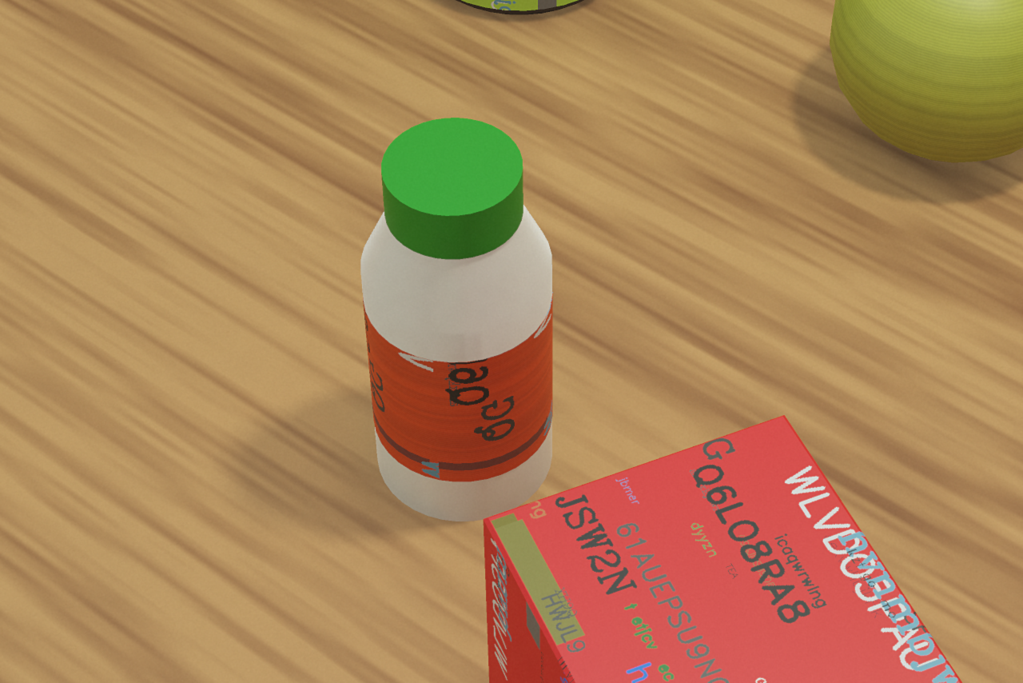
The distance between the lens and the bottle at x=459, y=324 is 492 mm.
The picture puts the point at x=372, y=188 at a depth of 618 mm.
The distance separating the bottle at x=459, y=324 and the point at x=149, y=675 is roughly 107 mm.
